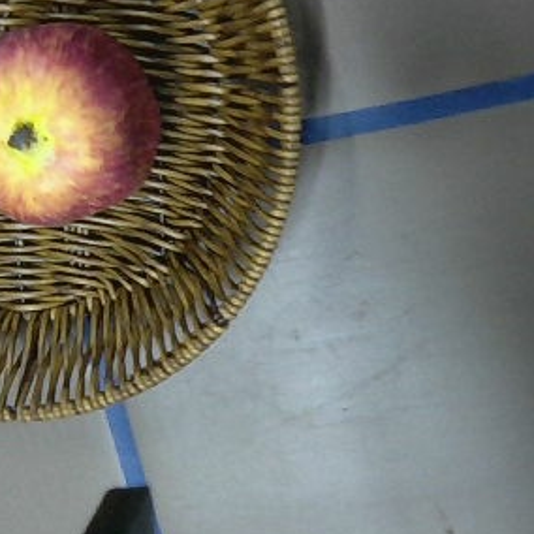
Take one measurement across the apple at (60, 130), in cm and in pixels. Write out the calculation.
Actual size: about 6.6 cm
Endpoints: (23, 28), (90, 213)
Size in pixels = sqrt((90 - 23)^2 + (213 - 28)^2) = 197 px
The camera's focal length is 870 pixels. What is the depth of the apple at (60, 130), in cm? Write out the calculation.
Distance from the camera = focal length * actual size / size in pixels = 870 * 6.6 / 197 = 29.1 cm
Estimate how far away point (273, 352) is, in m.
0.377
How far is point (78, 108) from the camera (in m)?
0.284
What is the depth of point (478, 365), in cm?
37.2
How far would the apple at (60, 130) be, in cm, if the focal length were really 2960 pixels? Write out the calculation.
Distance from the camera = focal length * actual size / size in pixels = 2960 * 6.6 / 197 = 99.2 cm
